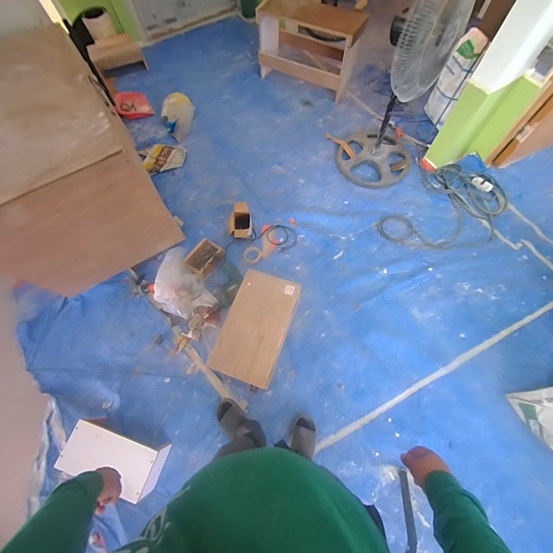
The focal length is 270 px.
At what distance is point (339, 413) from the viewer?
1.26 meters

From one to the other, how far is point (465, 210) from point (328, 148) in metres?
0.97

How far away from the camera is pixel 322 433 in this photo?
123.1 centimetres

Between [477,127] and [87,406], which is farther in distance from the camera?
[477,127]

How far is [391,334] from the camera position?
141.0 cm

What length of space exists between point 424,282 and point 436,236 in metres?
0.32

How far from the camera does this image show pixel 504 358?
1.33 meters

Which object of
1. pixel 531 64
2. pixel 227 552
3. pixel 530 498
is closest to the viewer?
pixel 227 552

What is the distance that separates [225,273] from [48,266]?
826 millimetres

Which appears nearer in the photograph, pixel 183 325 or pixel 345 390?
pixel 345 390

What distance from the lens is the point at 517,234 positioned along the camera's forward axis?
5.185ft

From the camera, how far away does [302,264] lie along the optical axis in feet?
5.22

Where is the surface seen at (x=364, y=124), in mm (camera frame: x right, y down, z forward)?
(654, -1128, 2004)

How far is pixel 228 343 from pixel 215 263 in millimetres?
537

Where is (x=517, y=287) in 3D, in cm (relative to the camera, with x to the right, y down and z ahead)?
(130.0, 5.7, 146.0)

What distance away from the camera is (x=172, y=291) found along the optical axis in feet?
4.76

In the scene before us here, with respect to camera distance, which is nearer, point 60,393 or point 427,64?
point 427,64

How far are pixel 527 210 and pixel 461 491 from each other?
186.7cm

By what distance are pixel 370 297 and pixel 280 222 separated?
703 mm

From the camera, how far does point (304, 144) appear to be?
75.49 inches

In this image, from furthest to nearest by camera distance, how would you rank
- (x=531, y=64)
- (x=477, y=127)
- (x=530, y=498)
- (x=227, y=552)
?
(x=477, y=127) → (x=531, y=64) → (x=530, y=498) → (x=227, y=552)

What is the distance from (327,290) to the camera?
4.944 feet

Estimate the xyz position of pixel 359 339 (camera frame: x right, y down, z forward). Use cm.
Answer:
(42.3, 32.0, 137.6)
